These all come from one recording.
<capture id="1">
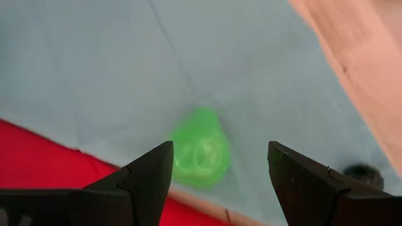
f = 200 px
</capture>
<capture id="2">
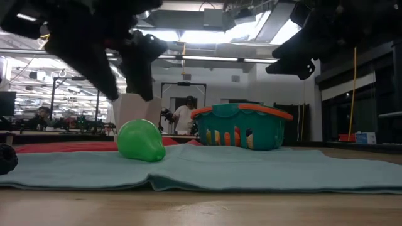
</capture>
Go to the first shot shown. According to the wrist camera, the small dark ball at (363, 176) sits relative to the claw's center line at 1.4 in down.
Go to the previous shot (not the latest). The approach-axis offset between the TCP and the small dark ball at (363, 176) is 1.0 in.
